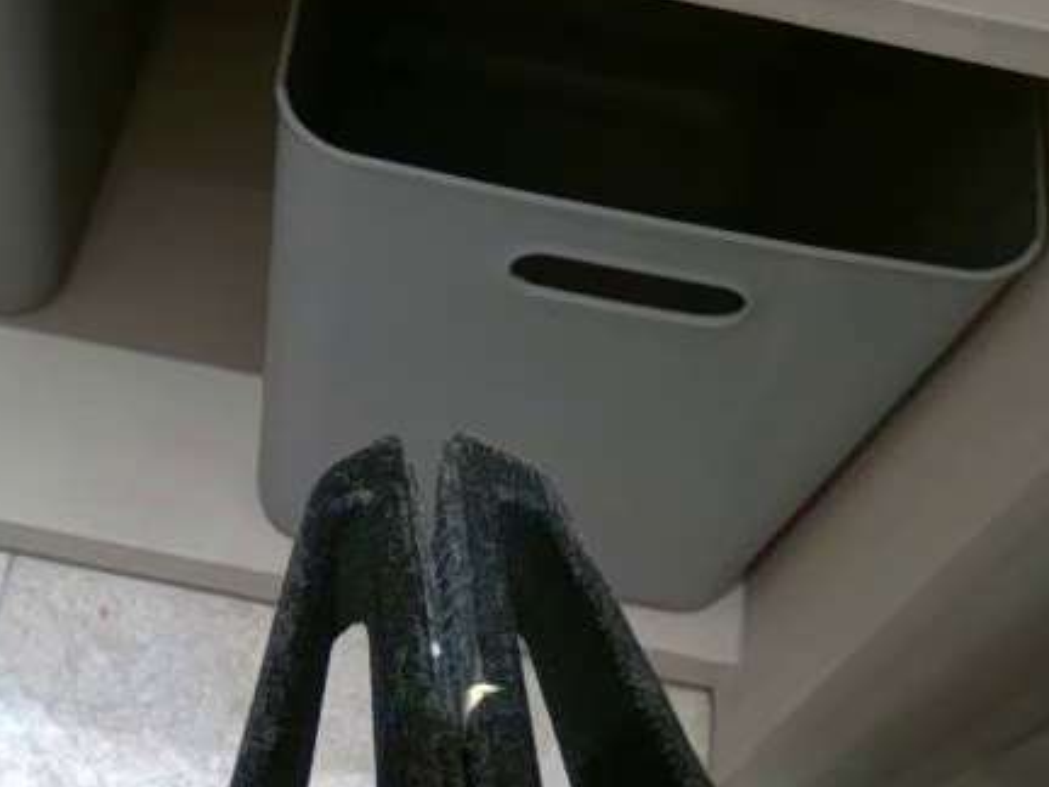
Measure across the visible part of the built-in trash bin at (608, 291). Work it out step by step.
Actual size ≈ 22.8 cm
Opposite edges: (276, 223), (933, 358)
Apparent size = √((933 − 276)² + (358 − 223)²) = 671 px
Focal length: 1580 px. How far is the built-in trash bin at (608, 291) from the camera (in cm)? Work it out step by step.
Distance from the camera = focal length × actual size / apparent size = 1580 × 22.8 / 671 = 53.7 cm
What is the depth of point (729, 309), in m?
0.548
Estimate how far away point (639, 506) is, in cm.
66.5
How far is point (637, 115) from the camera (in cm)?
76.8
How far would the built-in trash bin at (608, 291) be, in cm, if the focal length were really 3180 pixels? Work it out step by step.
Distance from the camera = focal length × actual size / apparent size = 3180 × 22.8 / 671 = 108.1 cm
